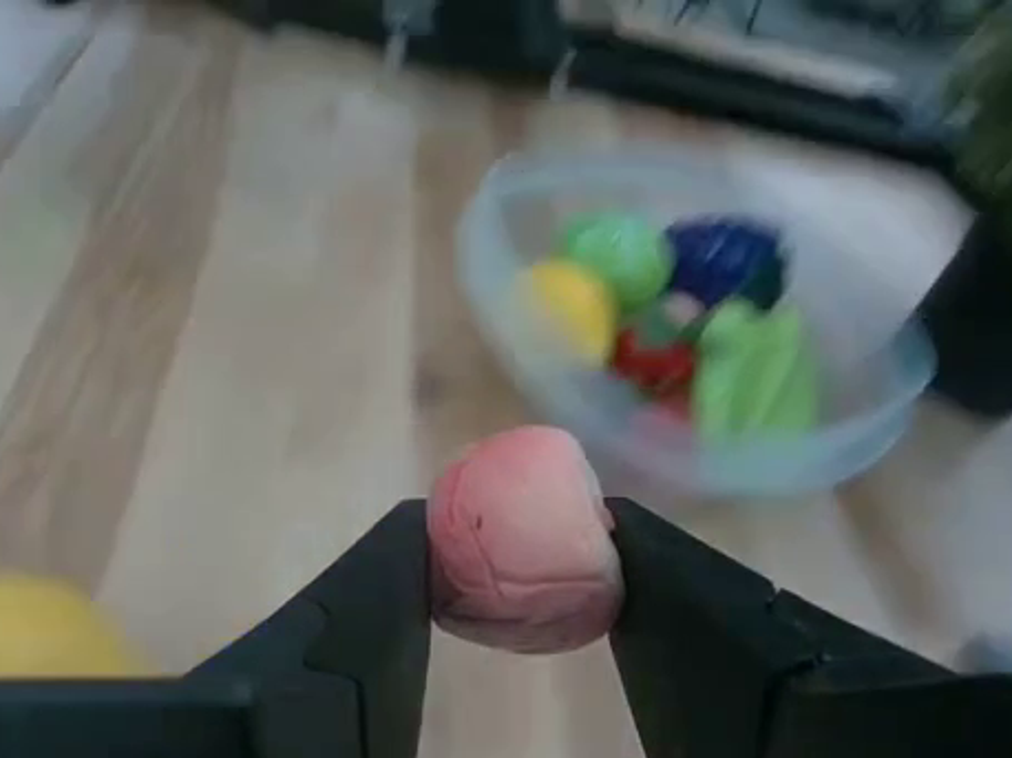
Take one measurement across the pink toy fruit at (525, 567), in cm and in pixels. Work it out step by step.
Real span: about 3.1 cm
Edges: (518, 429), (530, 652)
Span in pixels = sqrt((530 - 518)^2 + (652 - 429)^2) = 223 px
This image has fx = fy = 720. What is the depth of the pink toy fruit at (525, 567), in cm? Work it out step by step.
Distance = focal length * real span / span in pixels = 720 * 3.1 / 223 = 10.0 cm
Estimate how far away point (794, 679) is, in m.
0.056
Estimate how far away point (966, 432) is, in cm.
33.8
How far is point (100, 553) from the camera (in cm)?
20.6
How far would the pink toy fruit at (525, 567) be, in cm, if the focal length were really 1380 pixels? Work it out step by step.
Distance = focal length * real span / span in pixels = 1380 * 3.1 / 223 = 19.2 cm
